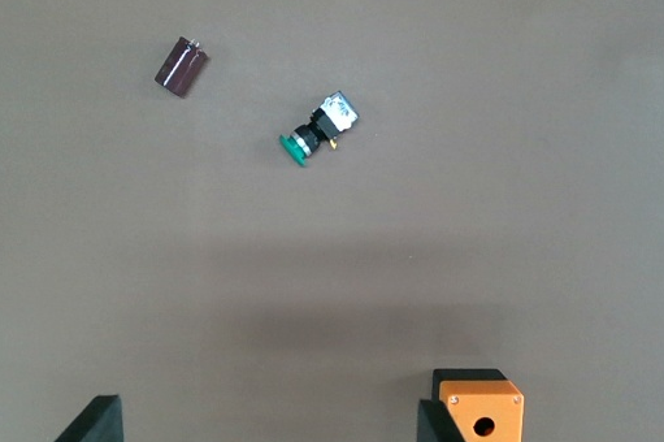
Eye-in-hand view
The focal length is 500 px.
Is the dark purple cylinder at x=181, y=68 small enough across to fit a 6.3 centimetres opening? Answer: yes
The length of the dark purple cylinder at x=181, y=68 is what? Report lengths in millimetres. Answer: about 54 millimetres
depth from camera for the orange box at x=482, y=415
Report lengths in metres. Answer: about 0.508 metres
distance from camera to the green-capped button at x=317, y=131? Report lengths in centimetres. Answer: about 50.3 centimetres
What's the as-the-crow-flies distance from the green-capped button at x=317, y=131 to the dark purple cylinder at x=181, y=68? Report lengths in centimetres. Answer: about 14.9 centimetres
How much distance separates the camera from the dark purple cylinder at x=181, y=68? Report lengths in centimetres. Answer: about 49.6 centimetres
